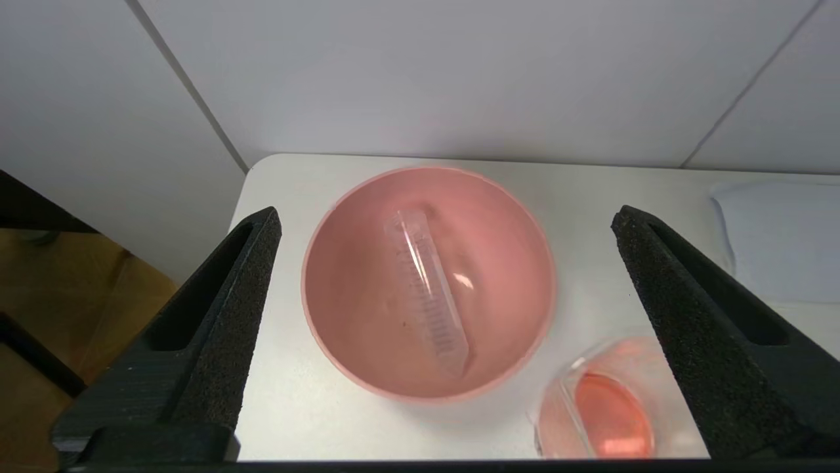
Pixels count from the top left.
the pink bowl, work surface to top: 7.5 cm
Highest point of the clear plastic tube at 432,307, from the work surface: 4.3 cm
